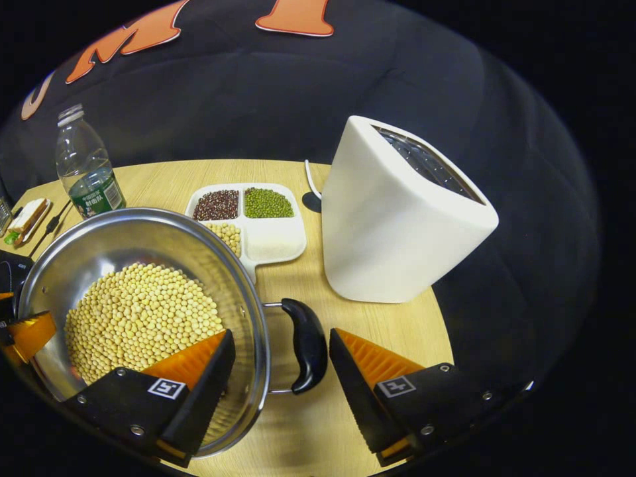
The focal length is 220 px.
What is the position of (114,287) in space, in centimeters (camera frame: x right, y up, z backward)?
(-19.5, -5.4, -13.0)

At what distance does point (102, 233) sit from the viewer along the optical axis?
0.12 meters

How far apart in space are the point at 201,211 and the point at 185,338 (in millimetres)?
178

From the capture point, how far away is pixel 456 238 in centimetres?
13.6

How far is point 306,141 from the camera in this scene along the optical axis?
0.43 meters

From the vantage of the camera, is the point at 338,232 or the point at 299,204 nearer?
the point at 338,232

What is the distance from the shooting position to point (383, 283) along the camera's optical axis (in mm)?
181

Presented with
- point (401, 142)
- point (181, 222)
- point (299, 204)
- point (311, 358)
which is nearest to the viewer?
point (311, 358)

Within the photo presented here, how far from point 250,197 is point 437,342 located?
1.058 ft

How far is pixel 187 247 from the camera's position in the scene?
15.6 cm

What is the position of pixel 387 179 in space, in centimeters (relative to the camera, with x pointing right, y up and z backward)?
(4.6, 4.2, -12.8)

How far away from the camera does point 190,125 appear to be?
1.106ft

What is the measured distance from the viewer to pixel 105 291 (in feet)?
0.40

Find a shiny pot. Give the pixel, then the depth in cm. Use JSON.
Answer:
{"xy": [140, 265], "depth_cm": 15.5}

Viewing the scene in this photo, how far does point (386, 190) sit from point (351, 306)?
0.448 feet

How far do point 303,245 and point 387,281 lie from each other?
10.2 cm

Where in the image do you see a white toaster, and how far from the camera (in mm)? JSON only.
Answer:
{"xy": [399, 212], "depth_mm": 128}

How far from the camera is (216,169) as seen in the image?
346 millimetres

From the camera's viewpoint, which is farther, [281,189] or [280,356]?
[281,189]
